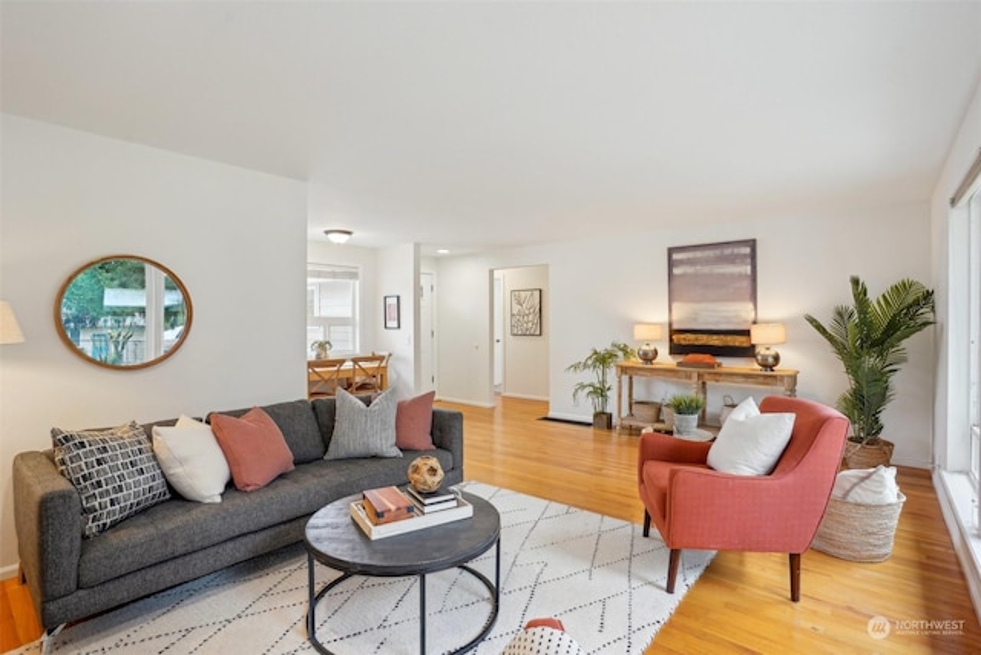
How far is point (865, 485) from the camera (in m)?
2.631
